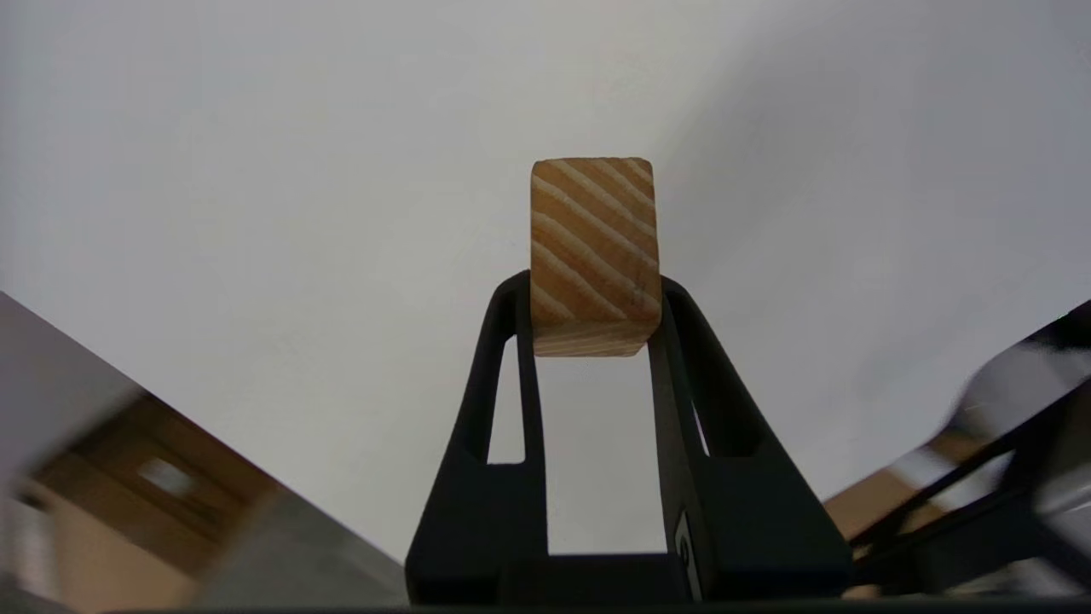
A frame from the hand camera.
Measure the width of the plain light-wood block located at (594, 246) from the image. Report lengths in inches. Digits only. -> 1.0
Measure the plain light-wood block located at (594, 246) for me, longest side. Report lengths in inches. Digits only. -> 1.7
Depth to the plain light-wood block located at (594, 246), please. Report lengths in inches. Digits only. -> 4.4
